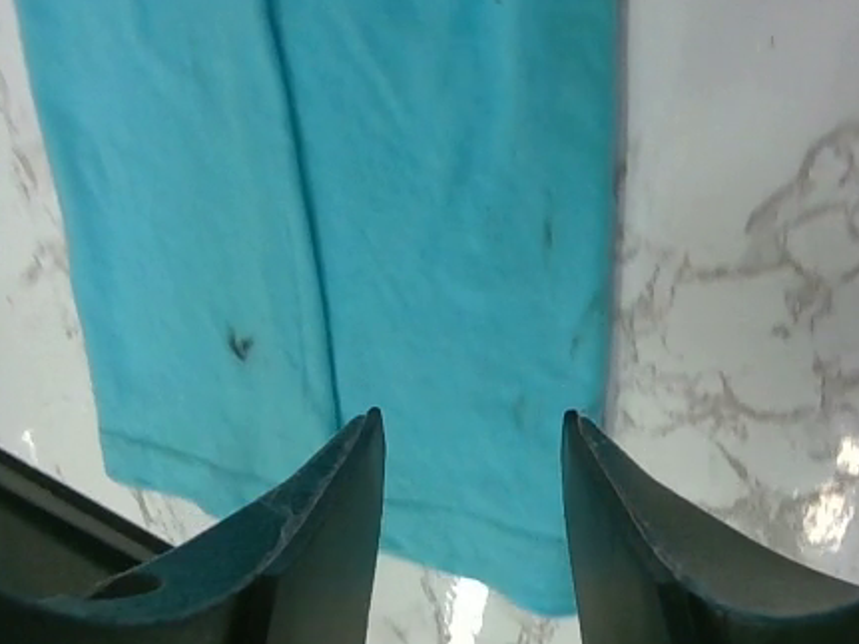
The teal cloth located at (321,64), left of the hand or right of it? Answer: left
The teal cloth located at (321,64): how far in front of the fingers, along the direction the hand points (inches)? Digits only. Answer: 4.5
